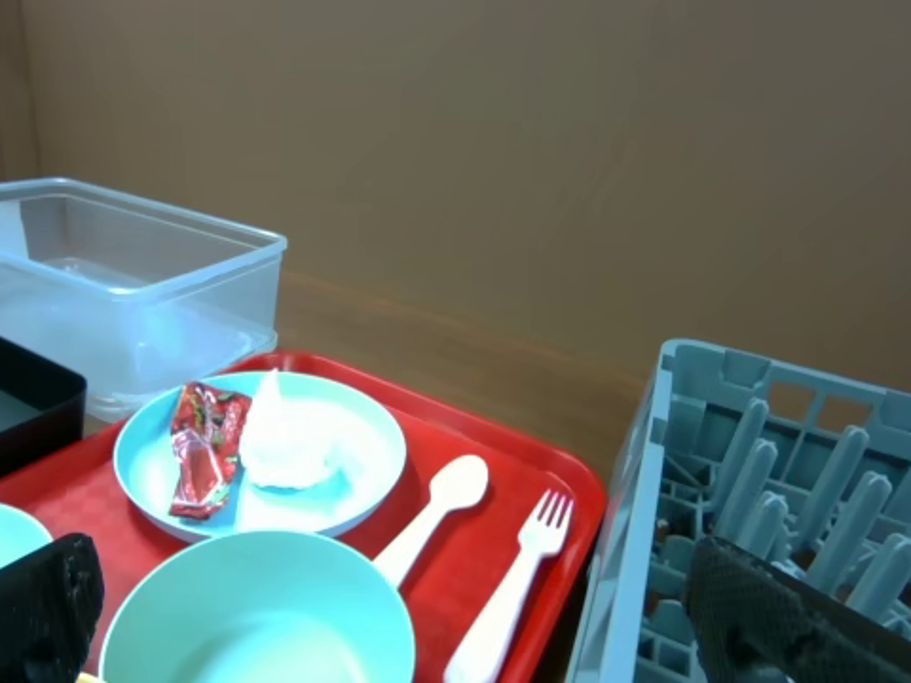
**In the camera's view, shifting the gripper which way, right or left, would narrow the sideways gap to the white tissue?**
left

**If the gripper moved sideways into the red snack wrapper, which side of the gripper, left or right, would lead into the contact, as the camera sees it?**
left

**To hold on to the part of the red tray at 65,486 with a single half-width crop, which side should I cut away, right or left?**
right

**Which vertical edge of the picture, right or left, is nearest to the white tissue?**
left

